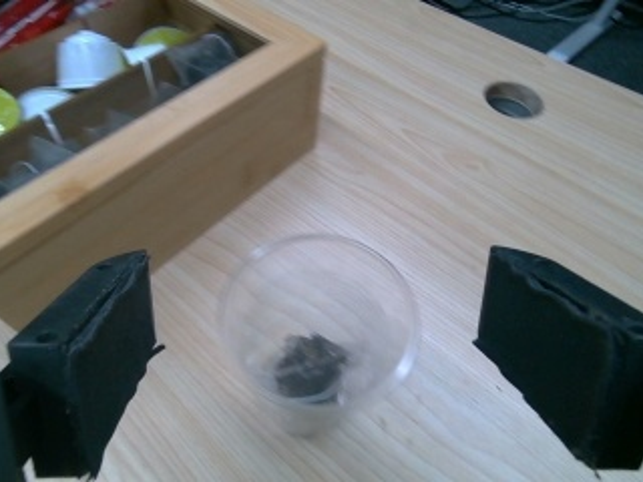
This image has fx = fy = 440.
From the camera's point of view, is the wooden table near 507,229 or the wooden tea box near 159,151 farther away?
the wooden table
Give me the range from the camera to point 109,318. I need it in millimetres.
70 millimetres
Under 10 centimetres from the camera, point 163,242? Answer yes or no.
no
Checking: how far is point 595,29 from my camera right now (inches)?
65.2 inches
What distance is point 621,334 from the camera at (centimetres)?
6.7 centimetres
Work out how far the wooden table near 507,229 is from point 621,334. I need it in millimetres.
256 millimetres
